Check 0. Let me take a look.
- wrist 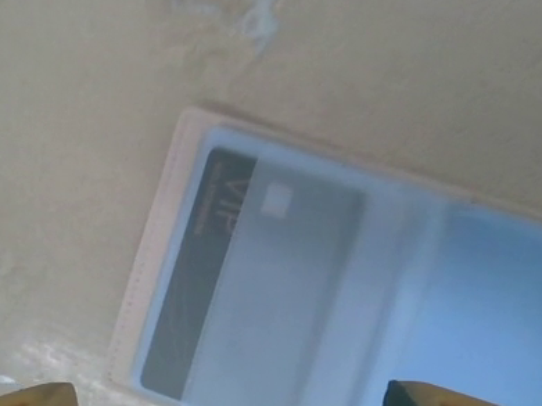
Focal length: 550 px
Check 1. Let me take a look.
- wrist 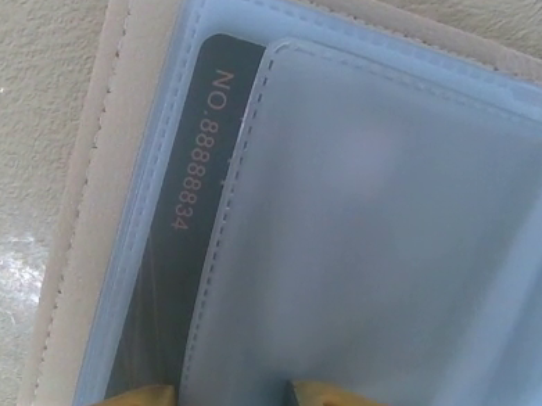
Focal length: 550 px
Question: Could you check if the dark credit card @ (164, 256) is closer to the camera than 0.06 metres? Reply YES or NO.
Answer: NO

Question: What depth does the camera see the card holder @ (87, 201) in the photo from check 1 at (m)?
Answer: Maybe 0.093 metres.

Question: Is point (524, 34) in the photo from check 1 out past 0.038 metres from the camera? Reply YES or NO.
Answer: YES

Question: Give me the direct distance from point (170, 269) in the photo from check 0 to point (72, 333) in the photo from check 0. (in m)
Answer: Just about 0.046 metres.

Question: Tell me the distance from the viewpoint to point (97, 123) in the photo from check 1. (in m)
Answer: 0.091 metres, roughly.

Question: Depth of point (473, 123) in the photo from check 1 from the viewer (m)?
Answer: Close to 0.088 metres.

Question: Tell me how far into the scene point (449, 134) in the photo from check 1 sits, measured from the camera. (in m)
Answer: I'd estimate 0.089 metres.

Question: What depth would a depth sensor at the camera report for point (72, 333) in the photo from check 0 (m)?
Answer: 0.199 metres.

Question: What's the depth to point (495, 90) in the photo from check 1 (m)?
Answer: Depth: 0.088 metres.

